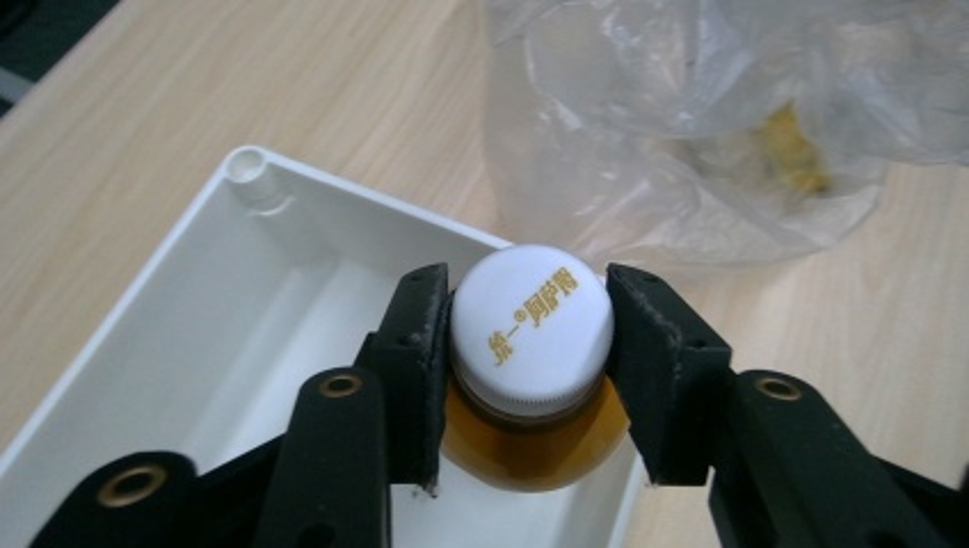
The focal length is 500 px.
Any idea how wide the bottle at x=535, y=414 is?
1.1 in.
